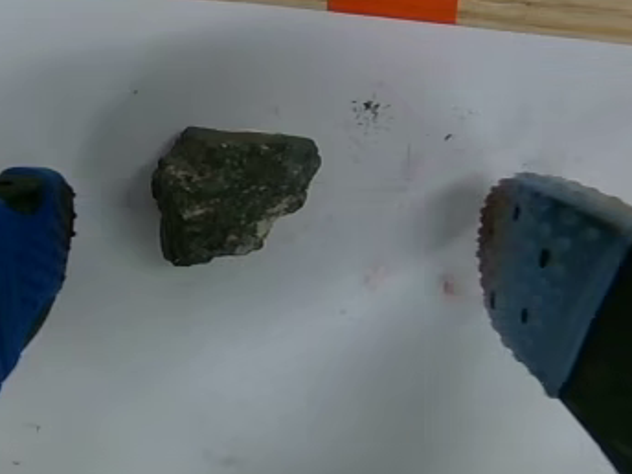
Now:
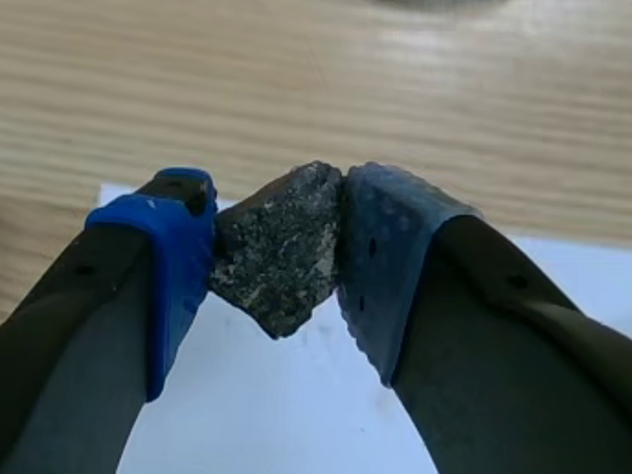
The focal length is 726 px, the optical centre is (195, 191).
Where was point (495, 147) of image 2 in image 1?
out of view
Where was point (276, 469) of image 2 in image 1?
[219, 369]
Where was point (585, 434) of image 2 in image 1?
on the gripper
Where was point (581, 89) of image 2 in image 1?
out of view
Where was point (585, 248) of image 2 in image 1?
out of view
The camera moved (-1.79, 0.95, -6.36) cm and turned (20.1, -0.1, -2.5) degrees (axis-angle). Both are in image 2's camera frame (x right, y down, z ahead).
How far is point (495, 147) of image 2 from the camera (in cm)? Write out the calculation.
Match in image 1: out of view, so can't triangulate
Estimated depth ≈ 18.2 cm
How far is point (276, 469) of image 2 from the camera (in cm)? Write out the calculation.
Match in image 1: (219, 369)
Lens distortion: small
With the camera's turn undone = (219, 369) rotated by (-20.1, 0.1, 2.5) degrees = (209, 679)
Parallax in y = 679 - 469 = 210 px
Pixels from centre = 679 - 191 = 488 px
Depth = (focal length · move down - pixels from centre · move ahead) / parallax = (726 · 0.95 - 488 · (-6.36)) / 210 = (689.7 - (-3103.68)) / 210 = 3793.38 / 210 = 18.1 cm
